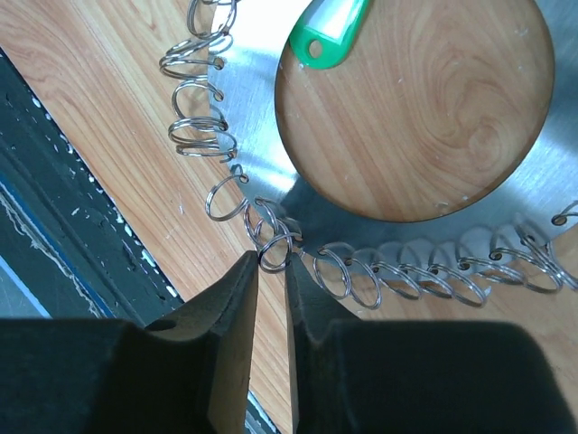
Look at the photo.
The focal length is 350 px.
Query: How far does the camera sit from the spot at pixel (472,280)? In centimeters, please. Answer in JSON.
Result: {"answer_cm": 13.6}
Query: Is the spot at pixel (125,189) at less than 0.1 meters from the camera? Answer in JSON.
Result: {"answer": false}
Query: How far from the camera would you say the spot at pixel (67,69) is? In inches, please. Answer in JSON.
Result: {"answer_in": 6.4}
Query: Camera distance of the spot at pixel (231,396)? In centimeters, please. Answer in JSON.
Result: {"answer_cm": 7.6}
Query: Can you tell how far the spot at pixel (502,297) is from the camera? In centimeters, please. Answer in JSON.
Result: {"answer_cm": 13.6}
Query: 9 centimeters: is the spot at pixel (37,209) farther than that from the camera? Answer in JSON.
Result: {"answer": true}
